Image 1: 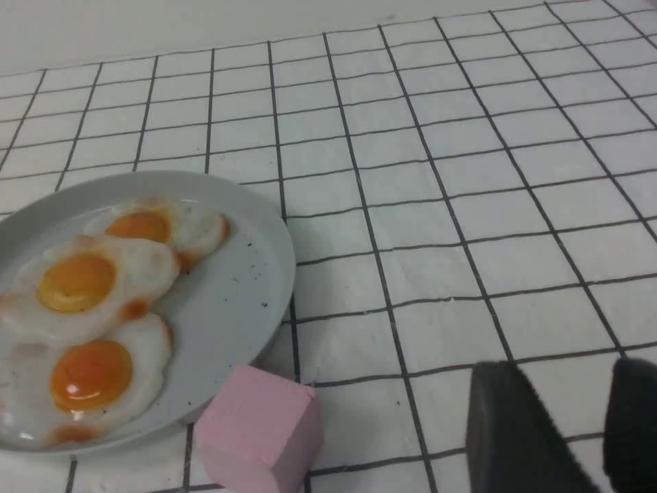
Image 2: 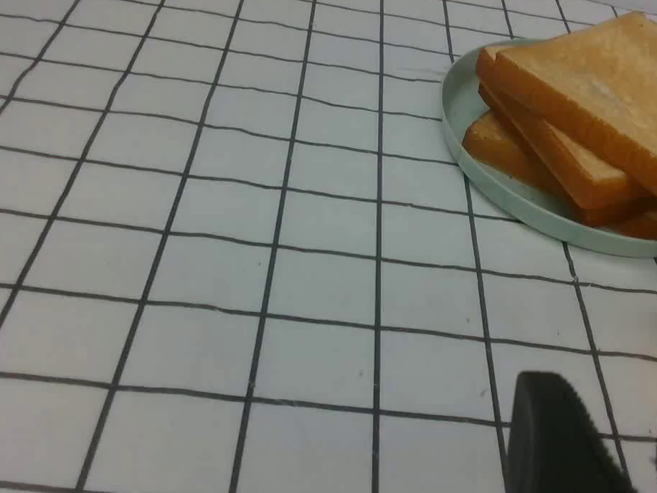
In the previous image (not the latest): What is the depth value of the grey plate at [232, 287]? ~32.5 centimetres.
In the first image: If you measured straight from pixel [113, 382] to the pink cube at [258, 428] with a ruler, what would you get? ~8.8 centimetres.
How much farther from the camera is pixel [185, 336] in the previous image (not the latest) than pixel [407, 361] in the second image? 4.4 centimetres.
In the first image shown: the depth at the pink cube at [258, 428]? ~22.5 centimetres.
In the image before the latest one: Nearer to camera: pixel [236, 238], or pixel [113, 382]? Pixel [113, 382].
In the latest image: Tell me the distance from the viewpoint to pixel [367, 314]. ~27.5 centimetres.
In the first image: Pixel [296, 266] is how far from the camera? ~33.7 centimetres.
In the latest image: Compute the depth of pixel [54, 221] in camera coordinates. ~28.7 centimetres.
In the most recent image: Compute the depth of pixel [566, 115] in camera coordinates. ~31.9 centimetres.
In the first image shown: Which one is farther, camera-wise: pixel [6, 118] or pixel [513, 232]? Pixel [6, 118].
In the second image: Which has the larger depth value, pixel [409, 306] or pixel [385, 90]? Pixel [385, 90].
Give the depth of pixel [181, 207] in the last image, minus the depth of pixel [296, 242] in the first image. -4.7 centimetres.
